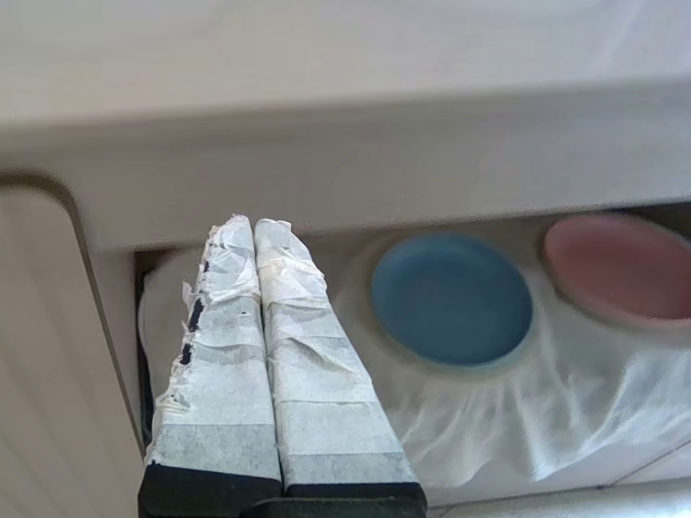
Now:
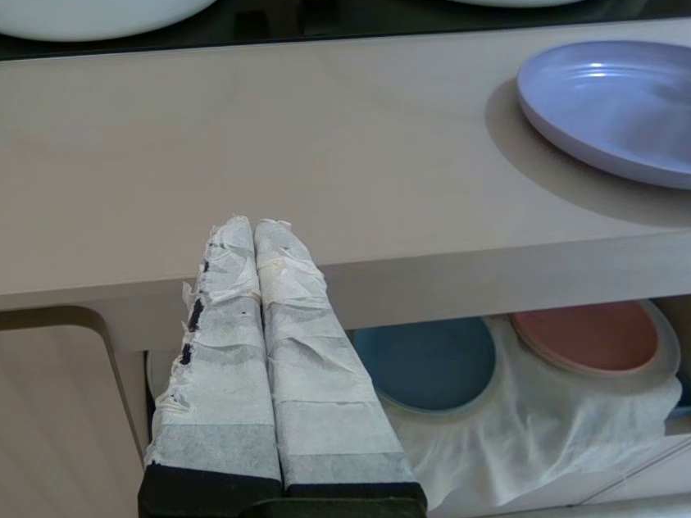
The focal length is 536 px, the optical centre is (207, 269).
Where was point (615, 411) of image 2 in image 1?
[670, 367]
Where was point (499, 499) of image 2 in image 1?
[536, 473]
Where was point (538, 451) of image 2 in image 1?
[580, 414]
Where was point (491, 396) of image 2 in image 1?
[528, 349]
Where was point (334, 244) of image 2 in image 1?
[373, 79]
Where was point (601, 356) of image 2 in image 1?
[651, 307]
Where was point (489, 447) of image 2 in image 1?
[526, 409]
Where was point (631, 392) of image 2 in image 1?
[688, 345]
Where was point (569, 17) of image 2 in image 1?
out of view
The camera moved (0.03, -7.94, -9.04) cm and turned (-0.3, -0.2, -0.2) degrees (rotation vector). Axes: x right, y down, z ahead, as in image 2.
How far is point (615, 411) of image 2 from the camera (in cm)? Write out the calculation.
Match in image 1: (670, 367)
Lens distortion: small
Corrected for the turn = (670, 367) rotated by (0.3, 0.2, 0.2) degrees = (672, 366)
Disparity in x = 672 - 615 = 57 px
Pixels from centre = 672 - 207 = 465 px
Depth = (focal length * move right - pixels from centre * move ahead) / disparity = (536 * 0.03 - 465 * (-9.04)) / 57 = (16.08 - (-4203.6)) / 57 = 4219.68 / 57 = 74.0 cm
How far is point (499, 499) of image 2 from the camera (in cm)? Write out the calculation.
Match in image 1: (536, 473)
Lens distortion: small
Corrected for the turn = (536, 473) rotated by (0.3, 0.2, 0.2) degrees = (537, 471)
Disparity in x = 537 - 499 = 38 px
Pixels from centre = 537 - 207 = 330 px
Depth = (focal length * move right - pixels from centre * move ahead) / disparity = (536 * 0.03 - 330 * (-9.04)) / 38 = (16.08 - (-2983.2)) / 38 = 2999.28 / 38 = 78.9 cm
